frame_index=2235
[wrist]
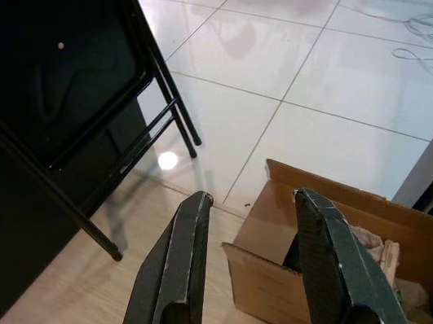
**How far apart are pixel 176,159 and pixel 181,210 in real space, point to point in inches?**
38

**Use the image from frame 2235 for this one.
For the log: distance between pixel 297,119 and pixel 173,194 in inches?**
19

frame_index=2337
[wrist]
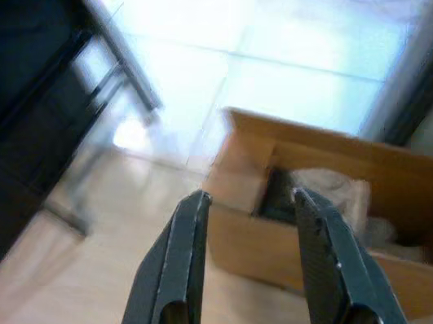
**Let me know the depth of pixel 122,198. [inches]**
34

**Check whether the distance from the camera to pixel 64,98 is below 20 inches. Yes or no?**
No

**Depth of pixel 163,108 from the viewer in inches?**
40

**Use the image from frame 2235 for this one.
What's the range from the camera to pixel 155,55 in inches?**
32

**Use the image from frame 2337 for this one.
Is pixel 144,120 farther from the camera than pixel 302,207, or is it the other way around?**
pixel 144,120

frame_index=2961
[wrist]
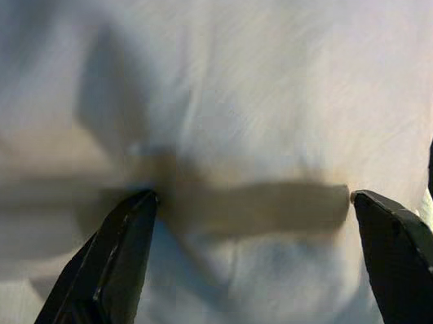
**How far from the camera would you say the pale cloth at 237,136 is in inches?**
4

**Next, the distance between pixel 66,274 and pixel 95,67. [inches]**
2

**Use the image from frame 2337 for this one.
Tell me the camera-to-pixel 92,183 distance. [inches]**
35

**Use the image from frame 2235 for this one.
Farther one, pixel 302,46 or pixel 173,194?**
pixel 302,46

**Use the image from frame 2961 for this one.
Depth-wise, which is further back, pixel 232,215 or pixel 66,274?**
pixel 232,215

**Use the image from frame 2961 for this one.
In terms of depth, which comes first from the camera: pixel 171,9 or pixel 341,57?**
pixel 171,9

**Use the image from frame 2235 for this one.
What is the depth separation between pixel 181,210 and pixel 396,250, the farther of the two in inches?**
18

